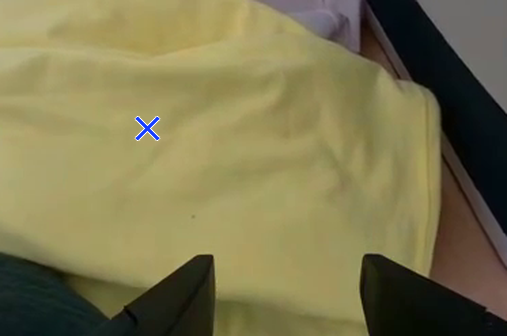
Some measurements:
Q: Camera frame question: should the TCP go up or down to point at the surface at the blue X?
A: Up
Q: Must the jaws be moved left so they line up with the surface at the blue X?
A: Yes
